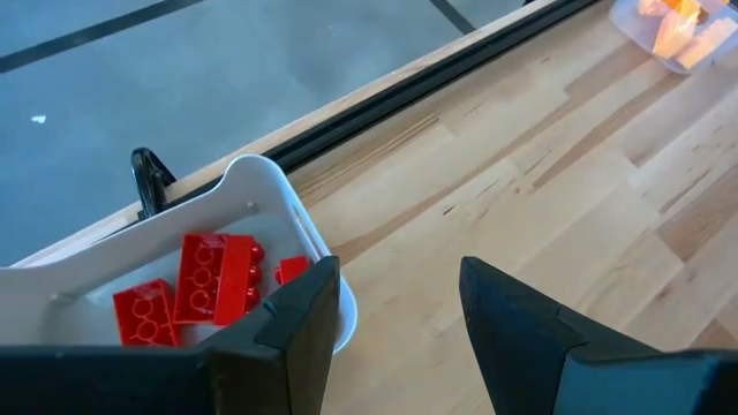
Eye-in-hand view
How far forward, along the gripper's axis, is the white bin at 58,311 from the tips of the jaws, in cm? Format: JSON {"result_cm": 12.6}
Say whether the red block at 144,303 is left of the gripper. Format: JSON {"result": true}
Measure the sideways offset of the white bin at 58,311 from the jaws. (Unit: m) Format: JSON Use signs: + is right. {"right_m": -0.234}
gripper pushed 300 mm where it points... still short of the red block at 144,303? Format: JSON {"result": false}
